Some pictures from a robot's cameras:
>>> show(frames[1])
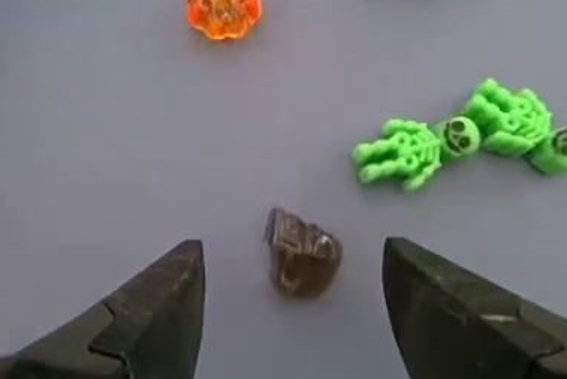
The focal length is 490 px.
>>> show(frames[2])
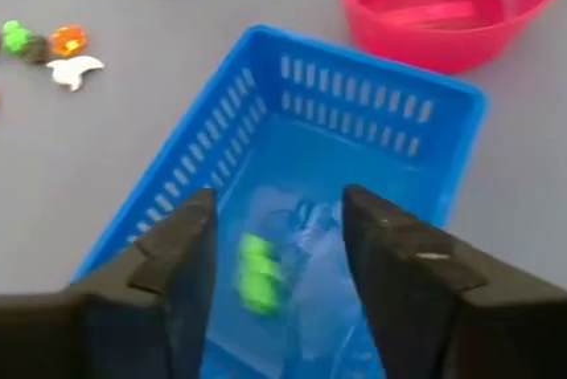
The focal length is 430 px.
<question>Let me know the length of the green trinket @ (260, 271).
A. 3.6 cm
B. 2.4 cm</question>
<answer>A</answer>
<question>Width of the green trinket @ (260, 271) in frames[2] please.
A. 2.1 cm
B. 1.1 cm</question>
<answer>A</answer>
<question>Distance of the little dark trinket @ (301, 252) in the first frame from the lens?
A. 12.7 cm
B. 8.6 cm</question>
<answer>A</answer>
